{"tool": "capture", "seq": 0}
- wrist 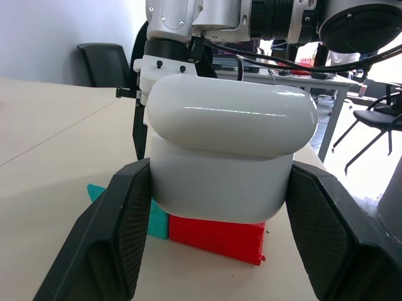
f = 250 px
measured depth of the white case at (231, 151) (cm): 7.9
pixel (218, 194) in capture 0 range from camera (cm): 8.6
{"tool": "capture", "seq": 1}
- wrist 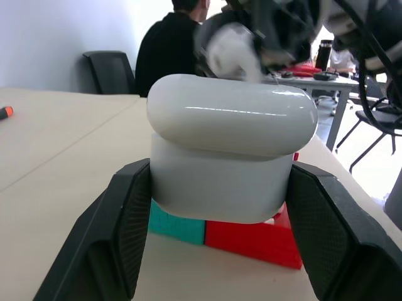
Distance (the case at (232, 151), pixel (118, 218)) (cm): 3.9
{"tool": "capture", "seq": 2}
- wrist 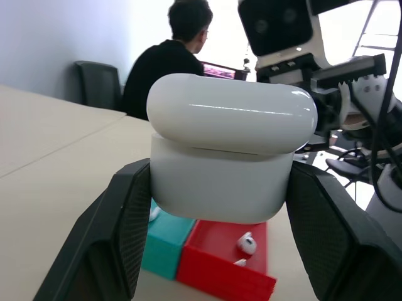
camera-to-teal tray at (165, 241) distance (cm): 21.9
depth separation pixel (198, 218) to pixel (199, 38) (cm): 93.4
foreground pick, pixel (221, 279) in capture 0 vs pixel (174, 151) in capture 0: pixel (174, 151) in capture 0
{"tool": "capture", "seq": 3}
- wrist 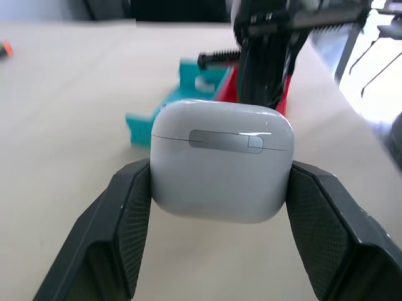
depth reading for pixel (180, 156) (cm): 8.8
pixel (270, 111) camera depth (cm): 9.0
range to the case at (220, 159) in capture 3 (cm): 8.8
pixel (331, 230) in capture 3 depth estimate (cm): 6.3
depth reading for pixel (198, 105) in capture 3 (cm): 9.0
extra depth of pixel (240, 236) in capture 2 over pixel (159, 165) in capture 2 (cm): 21.8
